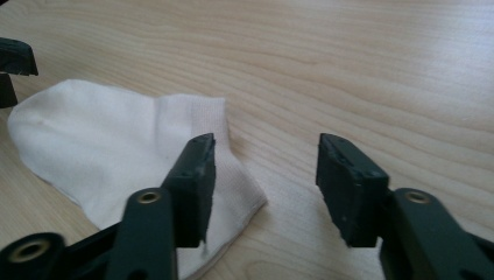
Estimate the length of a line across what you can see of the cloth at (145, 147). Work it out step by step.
Physical span: about 8.2 cm
Edge pixels: (87, 216), (190, 96)
Span in pixels = sqrt((190 - 87)^2 + (216 - 96)^2) = 158 px
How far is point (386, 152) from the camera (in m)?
0.13
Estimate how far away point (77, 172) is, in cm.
14.9
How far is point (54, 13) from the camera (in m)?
0.31
